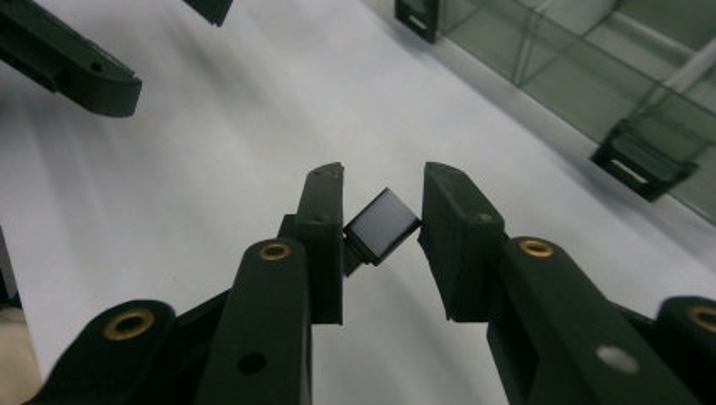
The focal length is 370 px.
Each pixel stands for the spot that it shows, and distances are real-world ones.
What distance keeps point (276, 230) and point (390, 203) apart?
3.19 inches

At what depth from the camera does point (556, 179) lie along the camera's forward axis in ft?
0.48

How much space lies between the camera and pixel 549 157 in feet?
0.49

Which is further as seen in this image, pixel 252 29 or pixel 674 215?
pixel 252 29

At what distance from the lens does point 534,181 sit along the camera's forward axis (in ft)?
0.48

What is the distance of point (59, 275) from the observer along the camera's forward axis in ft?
0.57

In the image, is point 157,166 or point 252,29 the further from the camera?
point 252,29

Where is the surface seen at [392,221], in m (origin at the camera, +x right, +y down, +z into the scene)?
(0.009, 0.005, 0.092)

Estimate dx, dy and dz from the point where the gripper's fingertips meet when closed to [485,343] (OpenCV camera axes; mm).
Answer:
(36, 41, 15)

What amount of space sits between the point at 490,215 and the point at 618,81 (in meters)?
0.08

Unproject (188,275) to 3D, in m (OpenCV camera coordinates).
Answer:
(-0.074, 0.032, 0.160)

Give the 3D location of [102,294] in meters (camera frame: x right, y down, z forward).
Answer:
(-0.115, 0.041, 0.165)

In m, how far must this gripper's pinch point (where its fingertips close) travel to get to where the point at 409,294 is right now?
0.04

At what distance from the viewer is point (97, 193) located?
0.19 meters

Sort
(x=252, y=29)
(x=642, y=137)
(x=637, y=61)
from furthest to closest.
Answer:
1. (x=252, y=29)
2. (x=637, y=61)
3. (x=642, y=137)

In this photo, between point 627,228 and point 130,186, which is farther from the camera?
point 130,186

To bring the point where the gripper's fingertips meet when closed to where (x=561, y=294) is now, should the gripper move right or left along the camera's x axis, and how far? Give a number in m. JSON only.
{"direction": "right", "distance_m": 0.025}

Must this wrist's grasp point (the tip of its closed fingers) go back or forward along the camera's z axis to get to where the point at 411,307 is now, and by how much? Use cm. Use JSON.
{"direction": "forward", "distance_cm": 2.5}

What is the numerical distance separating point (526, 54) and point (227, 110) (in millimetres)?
145

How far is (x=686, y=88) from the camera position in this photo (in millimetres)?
145

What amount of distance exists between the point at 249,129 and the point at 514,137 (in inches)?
4.95

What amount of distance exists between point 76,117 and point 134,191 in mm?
77

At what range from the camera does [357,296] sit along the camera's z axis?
0.14 meters

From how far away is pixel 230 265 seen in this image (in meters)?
0.16

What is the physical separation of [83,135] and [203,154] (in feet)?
0.27

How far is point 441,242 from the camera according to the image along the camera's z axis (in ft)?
0.29

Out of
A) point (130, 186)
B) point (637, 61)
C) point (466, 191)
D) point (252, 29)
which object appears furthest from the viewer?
point (252, 29)
